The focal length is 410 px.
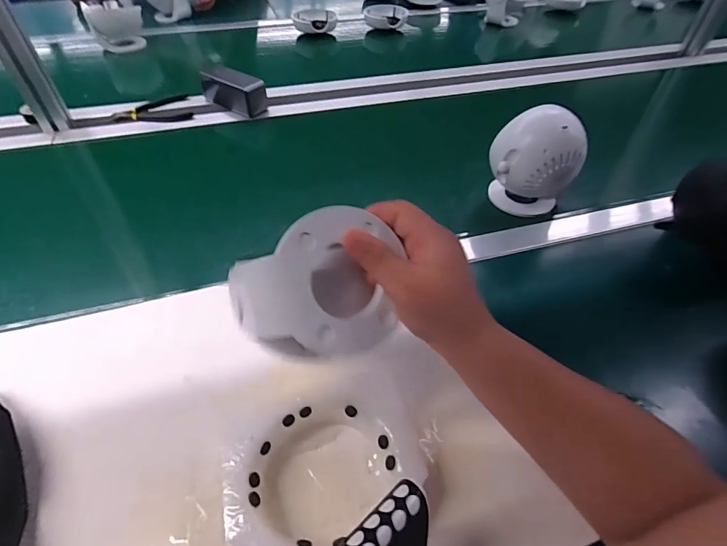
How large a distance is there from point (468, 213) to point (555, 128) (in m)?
0.17

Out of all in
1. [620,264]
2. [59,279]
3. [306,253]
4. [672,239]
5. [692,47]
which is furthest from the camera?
[692,47]

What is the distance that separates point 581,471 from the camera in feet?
1.00

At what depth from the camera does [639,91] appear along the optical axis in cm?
128.5

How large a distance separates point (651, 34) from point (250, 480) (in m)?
1.83

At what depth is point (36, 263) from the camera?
2.676 feet

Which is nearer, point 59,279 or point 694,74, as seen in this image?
point 59,279

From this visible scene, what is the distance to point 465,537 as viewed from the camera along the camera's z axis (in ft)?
0.97

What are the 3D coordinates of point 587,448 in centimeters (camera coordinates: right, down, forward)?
(16.6, 13.0, 30.3)

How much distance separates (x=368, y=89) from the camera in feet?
2.84

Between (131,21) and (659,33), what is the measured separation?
1.64 m

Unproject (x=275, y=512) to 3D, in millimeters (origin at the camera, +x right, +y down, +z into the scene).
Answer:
(-66, 180, 306)

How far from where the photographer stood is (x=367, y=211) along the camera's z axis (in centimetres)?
27.0

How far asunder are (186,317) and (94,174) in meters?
0.52

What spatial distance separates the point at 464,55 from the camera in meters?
1.26

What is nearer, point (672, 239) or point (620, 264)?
point (672, 239)

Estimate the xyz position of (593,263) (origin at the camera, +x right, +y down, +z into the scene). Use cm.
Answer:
(38.7, -1.5, 68.7)

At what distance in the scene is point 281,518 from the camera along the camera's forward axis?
30.4 cm

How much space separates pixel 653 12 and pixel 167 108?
5.239 ft

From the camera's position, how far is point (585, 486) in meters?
0.30

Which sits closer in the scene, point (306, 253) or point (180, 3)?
point (306, 253)

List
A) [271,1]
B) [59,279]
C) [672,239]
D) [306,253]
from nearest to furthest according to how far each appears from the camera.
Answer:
[306,253], [672,239], [59,279], [271,1]

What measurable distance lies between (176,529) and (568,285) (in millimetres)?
690
